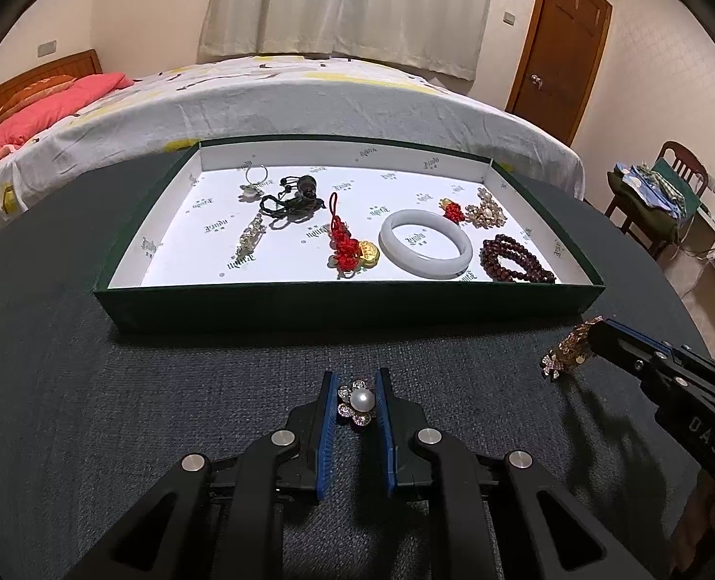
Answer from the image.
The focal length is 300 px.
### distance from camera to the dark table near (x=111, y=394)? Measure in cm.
Approximately 10.4 centimetres.

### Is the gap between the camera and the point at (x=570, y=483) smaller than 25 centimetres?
Yes

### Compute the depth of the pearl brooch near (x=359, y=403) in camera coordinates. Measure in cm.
It's 11.9 centimetres away.

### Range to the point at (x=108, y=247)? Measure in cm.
Approximately 17.7 centimetres.

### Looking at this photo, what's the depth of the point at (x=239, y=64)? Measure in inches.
About 34.7 inches.

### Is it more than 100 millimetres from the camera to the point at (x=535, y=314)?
Yes

